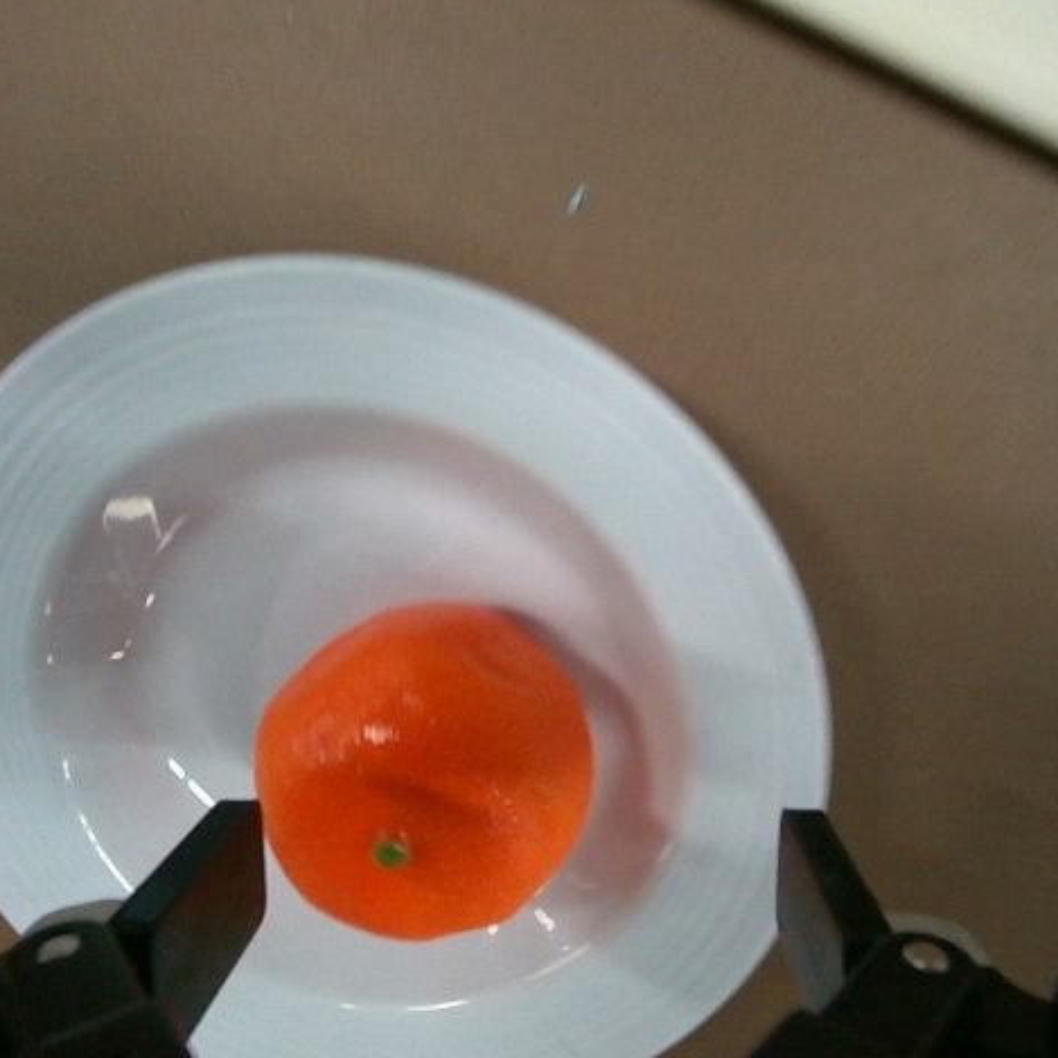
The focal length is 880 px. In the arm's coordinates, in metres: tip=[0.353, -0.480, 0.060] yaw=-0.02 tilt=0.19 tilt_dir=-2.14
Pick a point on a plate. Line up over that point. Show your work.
Plate: pixel (251, 454)
Where the gripper would land: (533, 817)
Gap right in the image ≈ -0.069 m
Gap up in the image ≈ 0.068 m
Image right, in the arm's axes = (cos(yaw), sin(yaw)) = (cos(-0.02), sin(-0.02)) = (1.000, -0.020)
Image up, in the arm's axes = (-sin(yaw), cos(yaw)) = (0.020, 1.000)
Move = gap right × image right + gap up × image up = -0.069 × (1.000, -0.020) + 0.068 × (0.020, 1.000) = (-0.068, 0.069) m
Target = tip + move = (0.353, -0.480) + (-0.068, 0.069) = (0.285, -0.411) m
Distance to move = √((-0.068)² + 0.069²) = 0.097 m
Lined up already (within 0.02 m)? 0.097 ≥ 0.02, so no
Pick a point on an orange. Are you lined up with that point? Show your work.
Orange: pixel (422, 754)
Where the gripper would land: (533, 817)
Gap right in the image ≈ -0.020 m
Gap up in the image ≈ 0.017 m
Image right, in the arm's axes = (cos(yaw), sin(yaw)) = (cos(-0.02), sin(-0.02)) = (1.000, -0.020)
Image up, in the arm's axes = (-sin(yaw), cos(yaw)) = (0.020, 1.000)
Move = gap right × image right + gap up × image up = -0.020 × (1.000, -0.020) + 0.017 × (0.020, 1.000) = (-0.020, 0.017) m
Target = tip + move = (0.353, -0.480) + (-0.020, 0.017) = (0.333, -0.463) m
Distance to move = √((-0.020)² + 0.017²) = 0.026 m
Lined up (within 0.02 m)? 0.026 ≥ 0.02, so no
